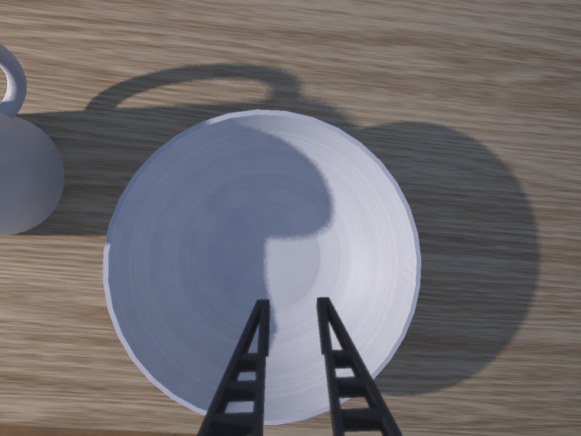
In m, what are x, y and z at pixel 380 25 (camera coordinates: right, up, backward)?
(0.067, 0.143, -0.286)

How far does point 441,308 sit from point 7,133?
1.029ft

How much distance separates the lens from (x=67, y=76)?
10.67 inches

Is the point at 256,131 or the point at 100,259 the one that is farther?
the point at 100,259

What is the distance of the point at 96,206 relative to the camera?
276 millimetres

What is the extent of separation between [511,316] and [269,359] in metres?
0.193

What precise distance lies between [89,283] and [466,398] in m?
0.300

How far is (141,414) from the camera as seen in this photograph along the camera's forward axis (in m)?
0.284

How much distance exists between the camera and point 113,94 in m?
0.274

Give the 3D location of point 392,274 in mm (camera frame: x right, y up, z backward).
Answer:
(68, -38, -257)

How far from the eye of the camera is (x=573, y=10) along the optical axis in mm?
296

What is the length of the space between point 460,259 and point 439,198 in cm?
5.0

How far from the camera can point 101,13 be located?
0.889ft

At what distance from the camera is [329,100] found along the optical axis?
28.5 centimetres

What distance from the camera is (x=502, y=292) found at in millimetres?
301

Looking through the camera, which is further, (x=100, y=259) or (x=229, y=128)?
(x=100, y=259)

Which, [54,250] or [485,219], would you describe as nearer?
[54,250]
